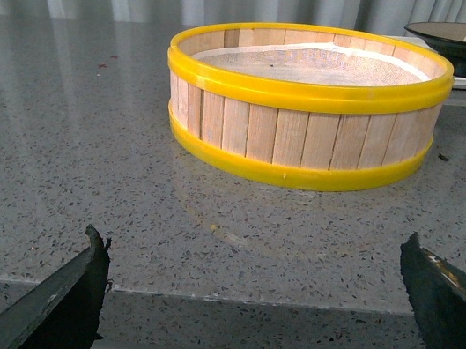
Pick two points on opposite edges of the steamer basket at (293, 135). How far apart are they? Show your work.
True span ≈ 18.4 cm
Opposite edges: (171, 93), (435, 120)
Span in pixels = √((435 − 171)² + (120 − 93)²) = 265 px
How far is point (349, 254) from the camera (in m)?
0.180
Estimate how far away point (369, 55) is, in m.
0.351
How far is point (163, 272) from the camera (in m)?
0.165
